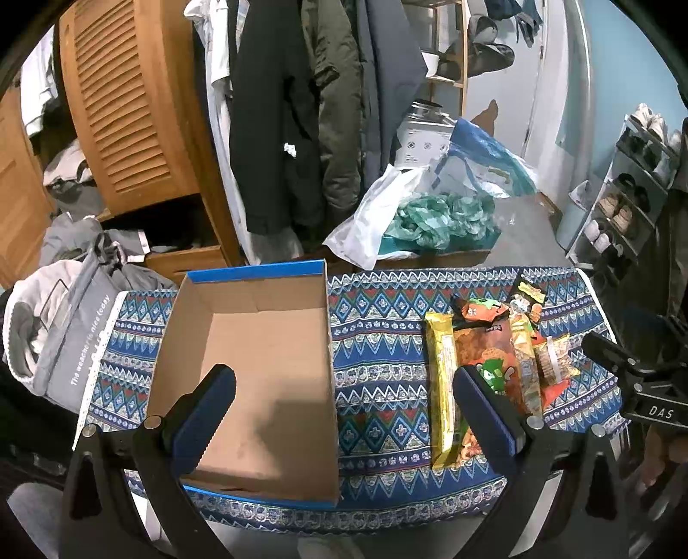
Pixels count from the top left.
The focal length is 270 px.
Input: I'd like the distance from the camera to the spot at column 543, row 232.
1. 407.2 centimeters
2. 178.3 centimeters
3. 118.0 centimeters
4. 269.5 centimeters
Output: 3
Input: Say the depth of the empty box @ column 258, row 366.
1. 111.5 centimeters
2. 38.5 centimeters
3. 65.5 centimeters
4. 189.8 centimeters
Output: 2
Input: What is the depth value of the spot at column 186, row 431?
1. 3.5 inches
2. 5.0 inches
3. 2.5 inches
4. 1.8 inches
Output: 3
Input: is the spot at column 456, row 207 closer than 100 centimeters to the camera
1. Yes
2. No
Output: 1
